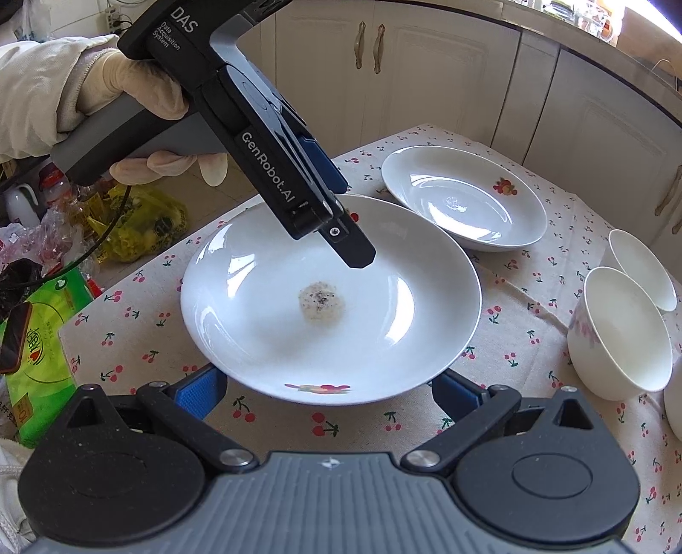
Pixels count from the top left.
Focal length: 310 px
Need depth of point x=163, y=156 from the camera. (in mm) 155 mm.
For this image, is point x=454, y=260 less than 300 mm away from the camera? Yes.
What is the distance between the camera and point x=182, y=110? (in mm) 127 mm.
